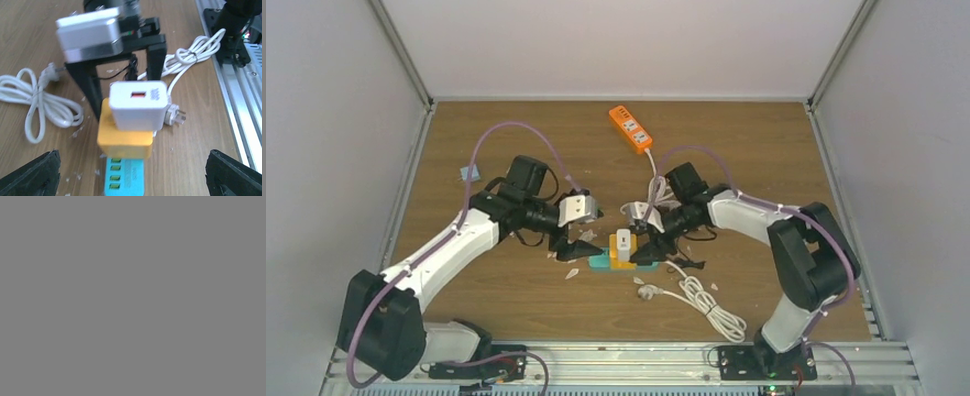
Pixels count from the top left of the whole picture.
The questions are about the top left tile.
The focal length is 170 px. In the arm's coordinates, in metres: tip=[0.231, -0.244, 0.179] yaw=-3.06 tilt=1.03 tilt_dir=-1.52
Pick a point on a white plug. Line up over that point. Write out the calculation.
White plug: pixel (138, 104)
Spot straight below the gripper: (127, 189)
Gap right in the image: about 0.006 m
Gap up in the image: about 0.053 m
Image right, in the arm's axes = (cos(yaw), sin(yaw)) = (cos(-3.06), sin(-3.06)) = (-0.997, -0.082)
Image up, in the arm's axes = (-sin(yaw), cos(yaw)) = (0.082, -0.997)
Move = gap right * image right + gap up * image up = 0.006 * (-0.997, -0.082) + 0.053 * (0.082, -0.997) = (-0.002, -0.053) m
Goal = tip + move = (0.231, -0.244) + (-0.002, -0.053) = (0.229, -0.297) m
Distance to move = sqrt((-0.002)^2 + (-0.053)^2) = 0.053 m
Lined up before moving (within 0.02 m)? 0.053 >= 0.02, so no
